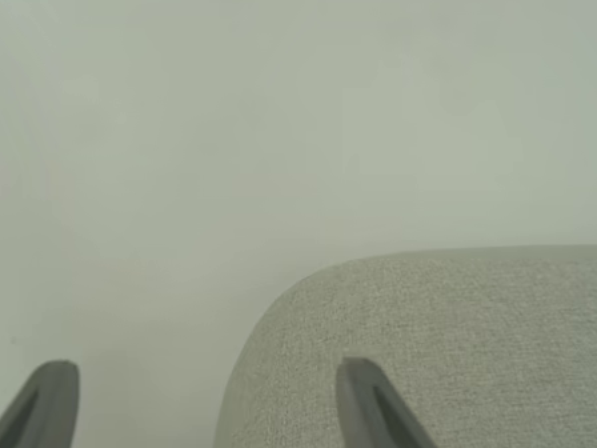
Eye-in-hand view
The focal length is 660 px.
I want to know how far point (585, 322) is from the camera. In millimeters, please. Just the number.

300

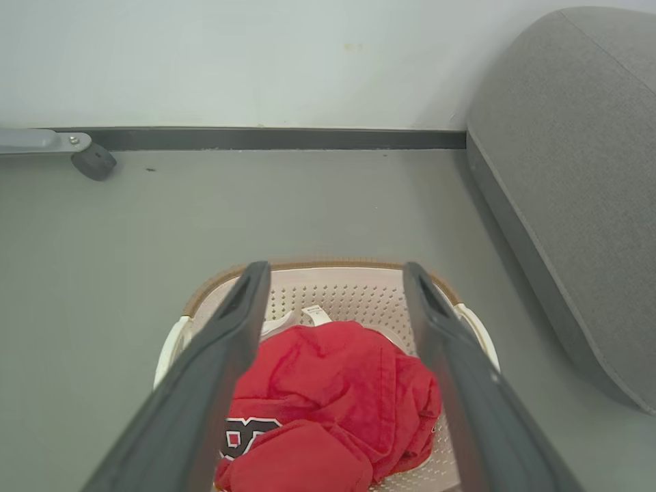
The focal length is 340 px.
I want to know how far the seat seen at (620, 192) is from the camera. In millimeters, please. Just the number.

374

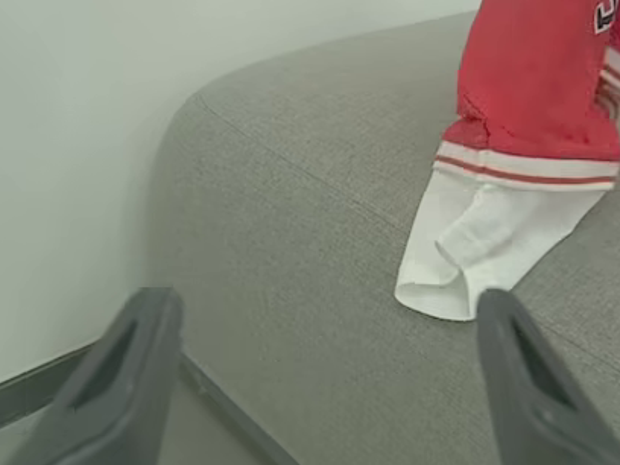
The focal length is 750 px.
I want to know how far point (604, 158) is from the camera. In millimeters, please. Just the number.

416

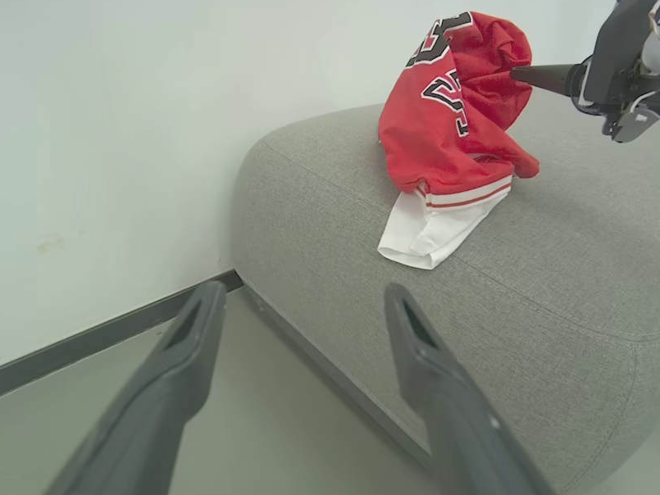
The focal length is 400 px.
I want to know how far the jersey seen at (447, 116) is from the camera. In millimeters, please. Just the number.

388

